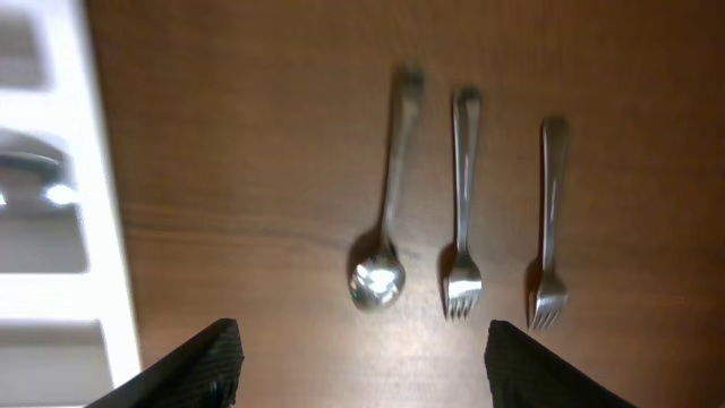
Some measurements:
Q1. Determine the left-right offset of the metal fork at (547, 300) from the fingertips.
[A] 15.6 cm left
[B] 15.6 cm right
A1. [B] 15.6 cm right

Q2. Distance, please: fingertips to the spoon at (378, 273).
[A] 36.0 cm
[B] 9.6 cm
[C] 5.0 cm
[D] 18.6 cm
A2. [D] 18.6 cm

